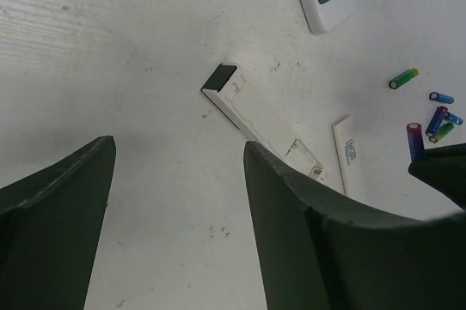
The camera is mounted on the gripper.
Operator: Which way sideways should the green-yellow battery near (409, 74) move so that it sits halfway across the photo horizontally?
Robot: left
Operator: Which direction must the blue battery near (442, 110) be moved, horizontally, to be centred in the photograph?
Robot: left
